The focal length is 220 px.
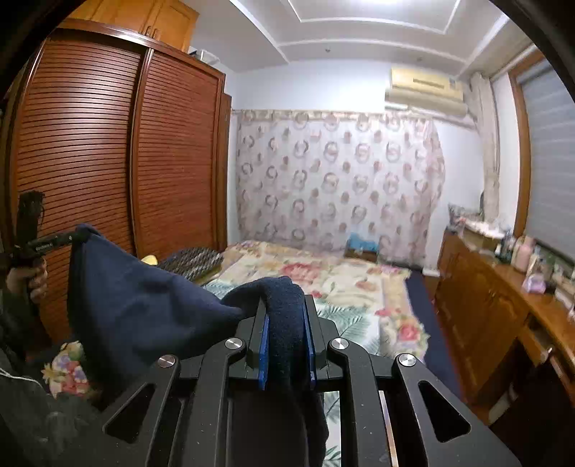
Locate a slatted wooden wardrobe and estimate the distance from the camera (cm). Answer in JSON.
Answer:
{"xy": [108, 162], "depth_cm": 71.7}

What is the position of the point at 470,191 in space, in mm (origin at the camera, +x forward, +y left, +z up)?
(1729, -1928, 565)

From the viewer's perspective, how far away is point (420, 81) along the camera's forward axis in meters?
1.50

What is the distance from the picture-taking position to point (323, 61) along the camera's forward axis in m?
1.87

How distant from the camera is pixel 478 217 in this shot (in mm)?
1580

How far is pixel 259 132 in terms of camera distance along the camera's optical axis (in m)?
2.27

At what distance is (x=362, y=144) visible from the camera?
6.635 feet

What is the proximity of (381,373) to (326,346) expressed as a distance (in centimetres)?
2.6

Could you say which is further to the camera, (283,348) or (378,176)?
(378,176)

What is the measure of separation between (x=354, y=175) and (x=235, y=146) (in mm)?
1348

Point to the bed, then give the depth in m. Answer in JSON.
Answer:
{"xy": [334, 273], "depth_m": 1.421}

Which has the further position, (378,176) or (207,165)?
(378,176)

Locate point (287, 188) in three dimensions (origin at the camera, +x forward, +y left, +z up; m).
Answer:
(2.368, -0.018, 0.606)

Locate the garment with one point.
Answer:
(144,305)

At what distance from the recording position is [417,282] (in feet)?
4.36

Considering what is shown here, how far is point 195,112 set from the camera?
114.5 centimetres

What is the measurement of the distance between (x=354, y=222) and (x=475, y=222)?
4.078 feet

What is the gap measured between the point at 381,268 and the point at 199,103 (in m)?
1.66

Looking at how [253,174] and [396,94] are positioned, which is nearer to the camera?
[396,94]

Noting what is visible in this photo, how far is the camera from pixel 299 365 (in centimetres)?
9.4
